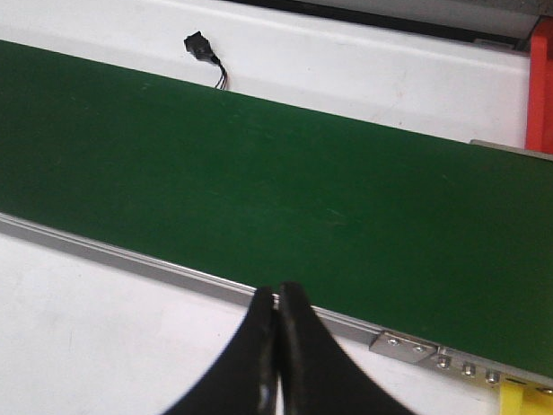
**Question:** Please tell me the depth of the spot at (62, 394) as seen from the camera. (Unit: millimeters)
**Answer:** about 328 millimeters

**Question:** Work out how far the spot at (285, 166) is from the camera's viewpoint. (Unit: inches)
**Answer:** about 12.5 inches

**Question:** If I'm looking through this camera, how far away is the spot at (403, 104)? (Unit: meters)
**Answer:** about 0.417 meters

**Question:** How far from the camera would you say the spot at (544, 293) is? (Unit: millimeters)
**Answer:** about 268 millimeters

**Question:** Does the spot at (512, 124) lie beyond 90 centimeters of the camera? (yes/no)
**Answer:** no

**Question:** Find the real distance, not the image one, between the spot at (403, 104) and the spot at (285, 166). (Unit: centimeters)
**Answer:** about 16.6 centimeters

